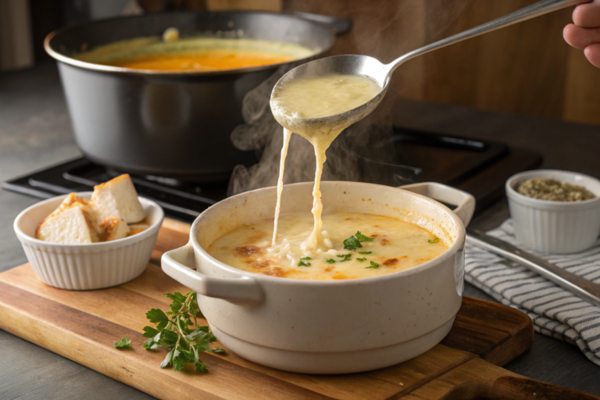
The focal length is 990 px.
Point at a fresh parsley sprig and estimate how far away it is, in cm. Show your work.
Pixel: (180, 333)
Opposite edges: (165, 294), (198, 371)
Size in the image = sqrt((198 - 165)^2 + (371 - 294)^2) = 84 px
Physical size ≈ 5.0 cm
Depth = focal length * physical size / size in the image = 990 * 5.0 / 84 = 58.9 cm
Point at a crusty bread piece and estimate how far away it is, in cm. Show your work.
Pixel: (69, 226)
Opposite edges: (36, 230), (93, 223)
Size in the image = sqrt((93 - 36)^2 + (230 - 223)^2) = 57 px
Physical size ≈ 3.8 cm
Depth = focal length * physical size / size in the image = 990 * 3.8 / 57 = 66.0 cm
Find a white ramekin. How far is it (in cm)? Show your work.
Pixel: (87, 256)
Opposite edges: (23, 247), (151, 253)
Size in the image = sqrt((151 - 23)^2 + (253 - 247)^2) = 128 px
Physical size ≈ 8.5 cm
Depth = focal length * physical size / size in the image = 990 * 8.5 / 128 = 65.7 cm
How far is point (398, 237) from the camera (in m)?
0.635
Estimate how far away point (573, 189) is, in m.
0.727
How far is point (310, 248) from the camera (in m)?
0.613
